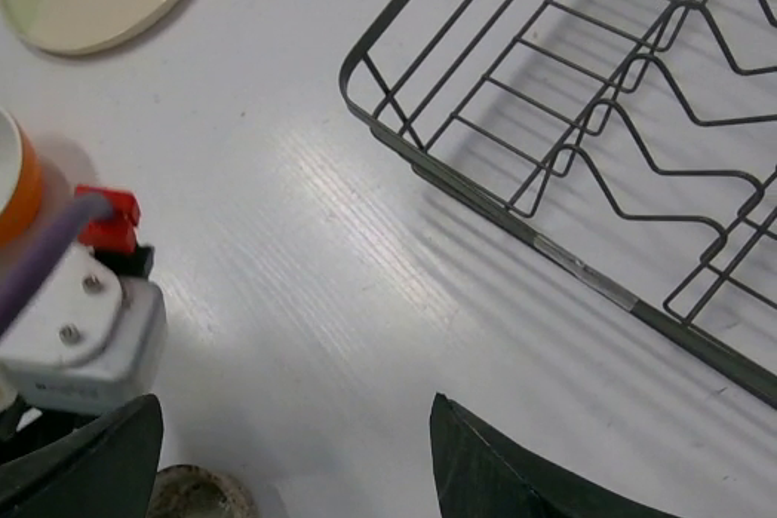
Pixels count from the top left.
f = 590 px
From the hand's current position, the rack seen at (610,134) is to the right.
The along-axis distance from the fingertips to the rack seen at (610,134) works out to 22.9 centimeters.
